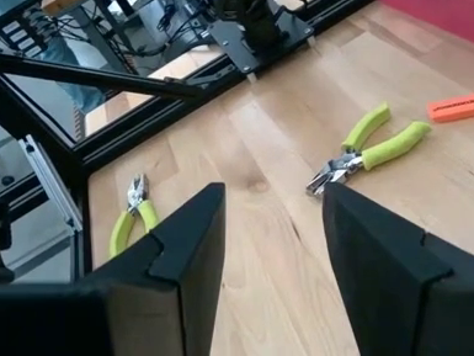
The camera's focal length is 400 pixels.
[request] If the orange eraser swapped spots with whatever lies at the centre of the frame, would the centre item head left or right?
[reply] right
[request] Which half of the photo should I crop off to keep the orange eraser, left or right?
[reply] left
